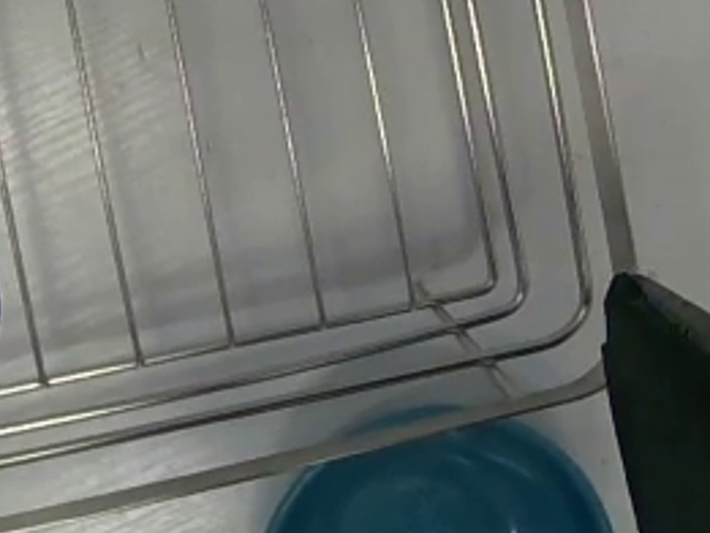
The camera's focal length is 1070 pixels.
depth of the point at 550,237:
380 millimeters
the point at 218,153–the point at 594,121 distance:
134 millimeters
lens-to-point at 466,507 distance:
378 millimeters
